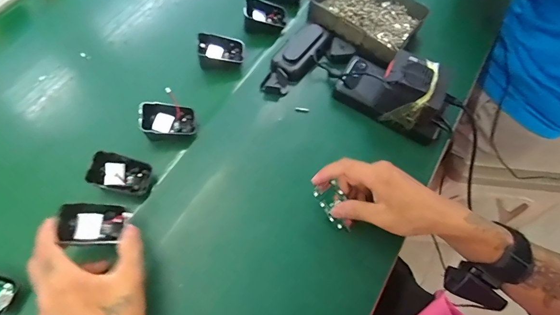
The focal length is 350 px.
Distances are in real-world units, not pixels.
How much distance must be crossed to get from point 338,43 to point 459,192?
0.479 m

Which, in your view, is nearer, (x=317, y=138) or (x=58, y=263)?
(x=58, y=263)

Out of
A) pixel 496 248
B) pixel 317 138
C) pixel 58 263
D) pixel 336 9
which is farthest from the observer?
pixel 336 9

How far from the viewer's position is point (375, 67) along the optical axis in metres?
0.504

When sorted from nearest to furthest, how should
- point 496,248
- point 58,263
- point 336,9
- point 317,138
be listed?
point 58,263, point 496,248, point 317,138, point 336,9

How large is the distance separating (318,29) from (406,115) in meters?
0.187

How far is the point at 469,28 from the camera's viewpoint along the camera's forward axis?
0.649 m

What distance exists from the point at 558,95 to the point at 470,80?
14.0 centimetres

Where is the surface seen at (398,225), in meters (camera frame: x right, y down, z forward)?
(0.129, 0.074, 0.376)

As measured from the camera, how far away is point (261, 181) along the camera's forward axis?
438 millimetres

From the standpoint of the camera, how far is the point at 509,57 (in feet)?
2.036

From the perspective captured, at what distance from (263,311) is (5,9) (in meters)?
0.621

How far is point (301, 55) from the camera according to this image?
1.668 ft

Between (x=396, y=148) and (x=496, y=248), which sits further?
(x=396, y=148)

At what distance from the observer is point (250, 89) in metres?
0.521

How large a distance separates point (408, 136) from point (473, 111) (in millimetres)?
278

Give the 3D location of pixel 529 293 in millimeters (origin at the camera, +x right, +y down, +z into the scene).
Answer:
(276, 151, 384)

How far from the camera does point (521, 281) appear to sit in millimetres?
380

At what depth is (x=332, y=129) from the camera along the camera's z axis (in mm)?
494

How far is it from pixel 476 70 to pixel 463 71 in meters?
0.022

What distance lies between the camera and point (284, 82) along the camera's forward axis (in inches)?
19.98

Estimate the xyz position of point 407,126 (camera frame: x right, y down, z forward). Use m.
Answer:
(0.175, -0.042, 0.477)

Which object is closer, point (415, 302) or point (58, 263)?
point (58, 263)
